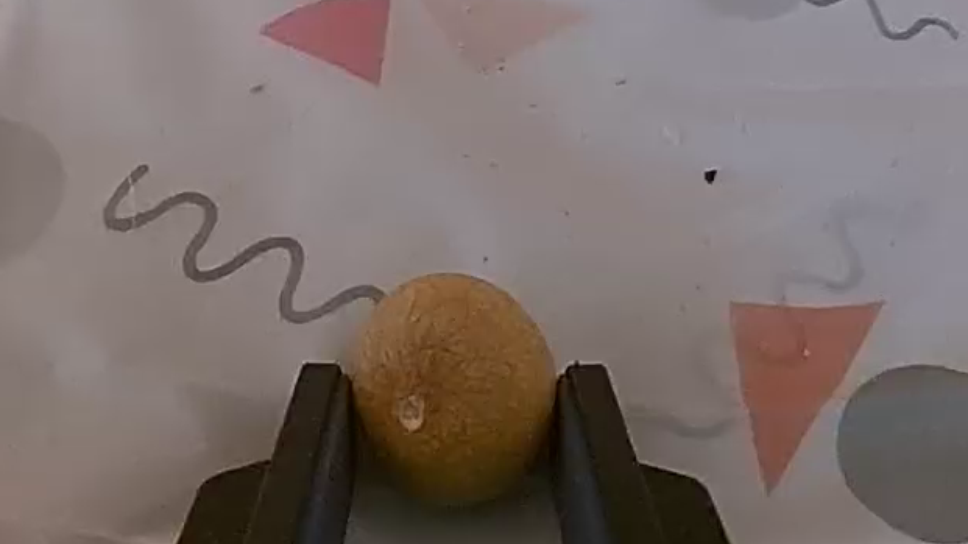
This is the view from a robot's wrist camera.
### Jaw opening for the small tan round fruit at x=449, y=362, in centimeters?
approximately 2.4 centimeters

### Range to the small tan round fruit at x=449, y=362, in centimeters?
approximately 11.0 centimeters

